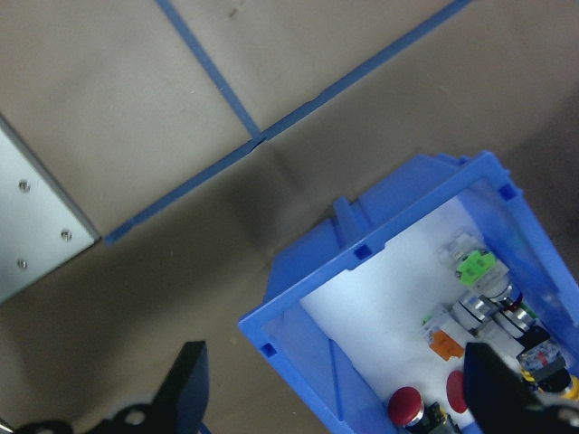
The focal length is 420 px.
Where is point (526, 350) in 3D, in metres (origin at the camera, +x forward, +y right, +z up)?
(0.369, 0.206, -0.117)

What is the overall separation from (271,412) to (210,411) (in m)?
0.07

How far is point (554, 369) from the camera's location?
361 mm

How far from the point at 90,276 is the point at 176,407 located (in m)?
0.36

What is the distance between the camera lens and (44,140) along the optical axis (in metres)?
0.39

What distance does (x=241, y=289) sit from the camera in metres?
0.42

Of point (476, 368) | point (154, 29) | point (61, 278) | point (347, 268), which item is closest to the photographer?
point (476, 368)

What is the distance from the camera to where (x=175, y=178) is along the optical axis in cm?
39.5

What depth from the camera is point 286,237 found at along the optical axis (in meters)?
0.41

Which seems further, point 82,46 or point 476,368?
point 82,46

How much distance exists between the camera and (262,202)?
0.40m

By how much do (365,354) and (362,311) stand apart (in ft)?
0.15

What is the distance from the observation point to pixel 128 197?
1.317 ft

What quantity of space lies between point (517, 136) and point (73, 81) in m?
0.40

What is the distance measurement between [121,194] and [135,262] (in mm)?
70

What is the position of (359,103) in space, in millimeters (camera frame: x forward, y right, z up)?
(372, 59, 101)

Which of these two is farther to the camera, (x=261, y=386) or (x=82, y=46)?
(x=261, y=386)

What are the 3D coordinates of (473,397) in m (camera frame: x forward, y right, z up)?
(0.131, 0.057, -0.057)

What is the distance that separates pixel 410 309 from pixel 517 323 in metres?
0.09

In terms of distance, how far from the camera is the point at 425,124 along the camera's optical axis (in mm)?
375

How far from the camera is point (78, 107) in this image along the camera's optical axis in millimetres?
381

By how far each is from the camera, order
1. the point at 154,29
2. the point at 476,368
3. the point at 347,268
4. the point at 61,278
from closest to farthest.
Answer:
the point at 476,368
the point at 347,268
the point at 154,29
the point at 61,278
